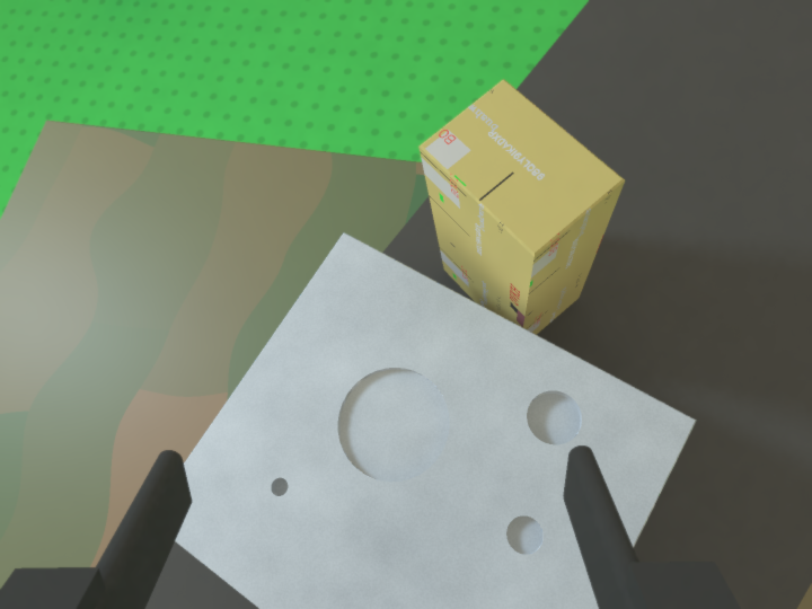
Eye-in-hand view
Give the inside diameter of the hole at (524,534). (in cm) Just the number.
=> 1.3
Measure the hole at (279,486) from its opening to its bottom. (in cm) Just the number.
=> 0.4
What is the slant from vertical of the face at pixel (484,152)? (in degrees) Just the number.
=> 90
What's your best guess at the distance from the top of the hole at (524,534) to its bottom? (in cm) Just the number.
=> 0.4
